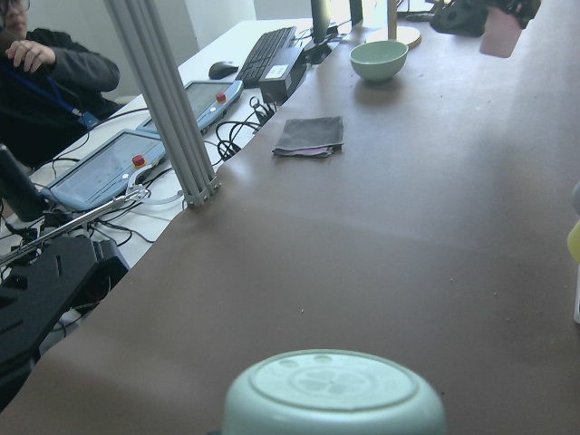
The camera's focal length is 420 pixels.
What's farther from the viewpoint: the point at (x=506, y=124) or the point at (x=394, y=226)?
the point at (x=506, y=124)
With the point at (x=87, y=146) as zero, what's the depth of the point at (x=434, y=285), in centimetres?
approx. -69.5 cm
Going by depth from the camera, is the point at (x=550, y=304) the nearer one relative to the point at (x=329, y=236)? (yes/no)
yes
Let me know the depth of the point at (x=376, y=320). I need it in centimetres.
approx. 51.7 cm
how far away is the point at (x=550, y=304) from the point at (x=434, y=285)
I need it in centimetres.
approx. 12.9 cm
